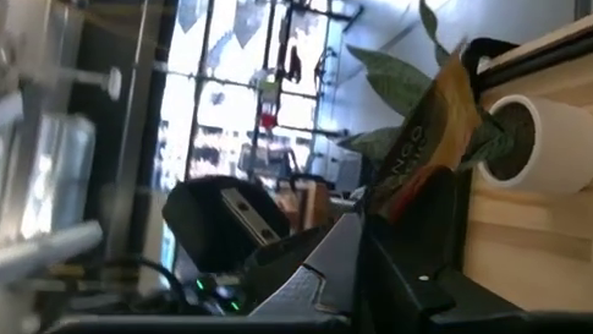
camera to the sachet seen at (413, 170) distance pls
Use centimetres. 12.2 cm
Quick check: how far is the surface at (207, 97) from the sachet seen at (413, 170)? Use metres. 3.848 m
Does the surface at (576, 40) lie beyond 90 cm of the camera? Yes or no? No
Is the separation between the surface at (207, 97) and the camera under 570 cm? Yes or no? Yes
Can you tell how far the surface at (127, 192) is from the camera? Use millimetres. 3702 mm
